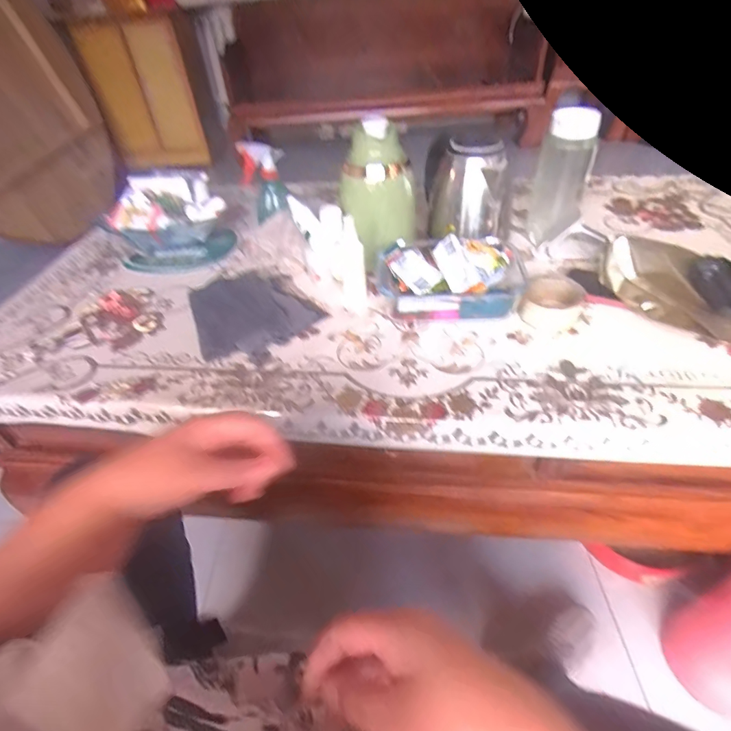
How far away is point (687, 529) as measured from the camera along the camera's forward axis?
63.1cm

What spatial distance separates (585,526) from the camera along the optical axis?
2.130 ft

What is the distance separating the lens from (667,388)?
0.52 m

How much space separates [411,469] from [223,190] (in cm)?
87.5

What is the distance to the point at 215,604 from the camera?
0.90 meters

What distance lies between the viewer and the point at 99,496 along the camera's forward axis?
0.29 m

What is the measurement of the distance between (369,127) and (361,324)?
293mm

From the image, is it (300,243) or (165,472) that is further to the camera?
(300,243)

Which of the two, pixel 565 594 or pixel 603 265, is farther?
pixel 565 594

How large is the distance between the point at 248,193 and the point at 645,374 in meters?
0.98

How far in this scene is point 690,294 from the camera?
1.832ft

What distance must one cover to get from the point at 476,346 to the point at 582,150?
0.40 m

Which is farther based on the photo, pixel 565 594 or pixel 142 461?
pixel 565 594

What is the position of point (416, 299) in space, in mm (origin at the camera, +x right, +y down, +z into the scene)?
(74, -96, 606)

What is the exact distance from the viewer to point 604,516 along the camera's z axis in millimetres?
634

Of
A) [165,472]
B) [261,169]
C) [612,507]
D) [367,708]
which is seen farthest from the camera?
[261,169]

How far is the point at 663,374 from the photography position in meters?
0.54

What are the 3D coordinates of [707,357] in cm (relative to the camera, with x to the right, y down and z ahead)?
(44.9, -1.0, 54.8)

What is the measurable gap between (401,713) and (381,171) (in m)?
0.67

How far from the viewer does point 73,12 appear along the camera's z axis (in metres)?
1.77

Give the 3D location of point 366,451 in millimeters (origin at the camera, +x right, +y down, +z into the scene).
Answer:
(1, 122, 591)

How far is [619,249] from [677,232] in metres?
0.29

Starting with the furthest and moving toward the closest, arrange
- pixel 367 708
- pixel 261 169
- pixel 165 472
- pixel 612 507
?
pixel 261 169 > pixel 612 507 > pixel 165 472 > pixel 367 708
